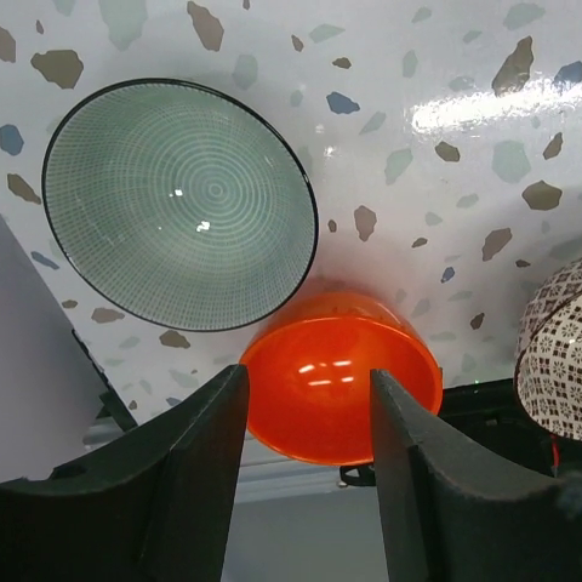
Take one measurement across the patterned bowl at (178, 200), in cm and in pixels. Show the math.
True span ~ 11.0 cm
Opposite edges: (52, 141), (308, 269)
Span in pixels = sqrt((308 - 52)**2 + (269 - 141)**2) = 286 px
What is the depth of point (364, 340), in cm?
28.6
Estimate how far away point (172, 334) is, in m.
0.302
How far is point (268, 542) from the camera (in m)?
0.437
